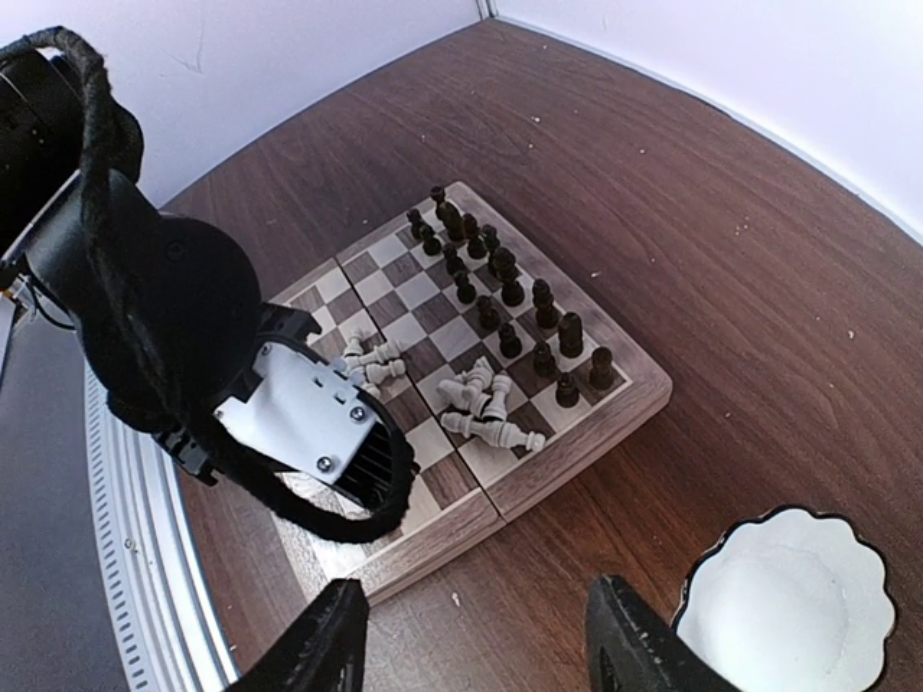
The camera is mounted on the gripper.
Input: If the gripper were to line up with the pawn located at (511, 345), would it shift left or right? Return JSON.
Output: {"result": "right"}
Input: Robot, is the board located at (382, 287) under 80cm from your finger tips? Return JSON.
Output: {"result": true}
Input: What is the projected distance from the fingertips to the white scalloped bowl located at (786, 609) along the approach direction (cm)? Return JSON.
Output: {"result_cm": 7.7}
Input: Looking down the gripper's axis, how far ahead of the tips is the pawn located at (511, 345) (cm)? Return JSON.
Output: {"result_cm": 25.0}
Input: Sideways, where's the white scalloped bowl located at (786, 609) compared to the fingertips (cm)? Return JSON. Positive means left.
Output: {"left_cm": -19.1}
